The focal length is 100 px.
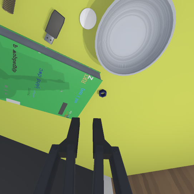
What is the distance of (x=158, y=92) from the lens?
25.3 cm

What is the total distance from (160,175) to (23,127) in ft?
2.987

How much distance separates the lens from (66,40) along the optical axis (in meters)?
0.157

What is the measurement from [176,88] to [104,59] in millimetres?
193

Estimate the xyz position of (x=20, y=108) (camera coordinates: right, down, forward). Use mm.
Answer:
(-204, 31, 246)

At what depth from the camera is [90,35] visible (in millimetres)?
157

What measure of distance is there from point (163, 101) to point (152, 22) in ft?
0.648

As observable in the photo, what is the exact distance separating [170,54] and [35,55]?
0.755 feet

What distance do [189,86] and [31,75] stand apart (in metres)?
0.336

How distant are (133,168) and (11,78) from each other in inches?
32.76

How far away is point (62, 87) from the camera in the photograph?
0.179 meters

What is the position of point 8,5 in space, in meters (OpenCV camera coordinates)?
(-0.111, -0.114, 0.114)

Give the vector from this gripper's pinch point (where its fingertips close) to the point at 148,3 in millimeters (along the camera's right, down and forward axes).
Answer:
(77, -148, 4)

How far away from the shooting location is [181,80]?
0.235 metres

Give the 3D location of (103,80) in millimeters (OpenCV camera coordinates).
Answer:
(12, -36, 214)

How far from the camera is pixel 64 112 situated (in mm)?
223

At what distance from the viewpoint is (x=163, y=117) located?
1.058 feet

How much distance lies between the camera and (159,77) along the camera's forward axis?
223mm

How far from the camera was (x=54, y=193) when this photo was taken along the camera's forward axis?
19.94 inches
